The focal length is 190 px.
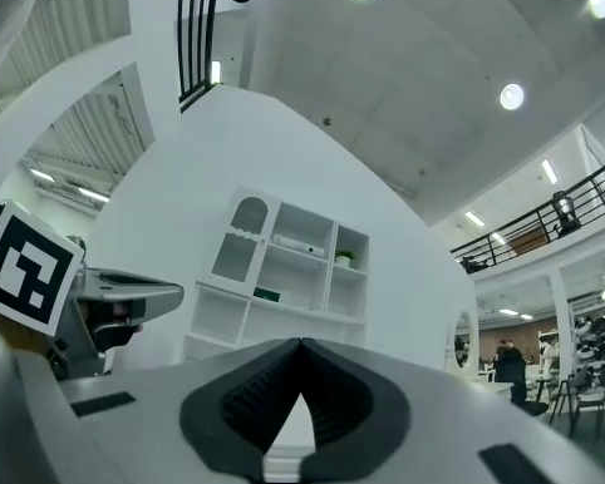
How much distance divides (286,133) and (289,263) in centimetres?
148.0

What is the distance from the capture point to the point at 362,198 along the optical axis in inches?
72.44

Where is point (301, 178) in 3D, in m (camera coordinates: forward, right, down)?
(1.673, -0.006, -0.574)

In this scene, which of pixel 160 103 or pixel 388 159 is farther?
pixel 388 159

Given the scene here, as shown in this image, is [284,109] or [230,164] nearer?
[230,164]

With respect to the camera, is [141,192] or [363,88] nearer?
[141,192]

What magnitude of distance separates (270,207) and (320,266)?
487mm

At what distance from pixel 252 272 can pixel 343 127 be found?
3692mm

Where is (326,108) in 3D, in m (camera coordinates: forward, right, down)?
(3.225, 0.461, -2.575)

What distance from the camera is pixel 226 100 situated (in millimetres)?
1880

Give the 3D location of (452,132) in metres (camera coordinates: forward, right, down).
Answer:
(2.760, 2.827, -2.115)

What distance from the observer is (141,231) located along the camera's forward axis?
1.044 metres

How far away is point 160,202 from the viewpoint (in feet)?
3.812

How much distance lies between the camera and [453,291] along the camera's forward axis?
179.8 centimetres

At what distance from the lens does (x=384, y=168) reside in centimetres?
393.7

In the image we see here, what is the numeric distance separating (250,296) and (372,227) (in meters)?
1.282

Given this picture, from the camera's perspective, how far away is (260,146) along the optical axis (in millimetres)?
1691

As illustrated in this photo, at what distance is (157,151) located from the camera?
132.4 cm

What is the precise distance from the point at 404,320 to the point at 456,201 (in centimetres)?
347.4

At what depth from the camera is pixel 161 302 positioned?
15.3 cm

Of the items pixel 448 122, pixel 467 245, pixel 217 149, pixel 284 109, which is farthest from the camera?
pixel 467 245

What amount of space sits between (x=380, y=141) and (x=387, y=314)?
3.490 meters

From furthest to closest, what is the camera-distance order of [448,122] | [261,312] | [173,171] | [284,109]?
[448,122]
[284,109]
[173,171]
[261,312]
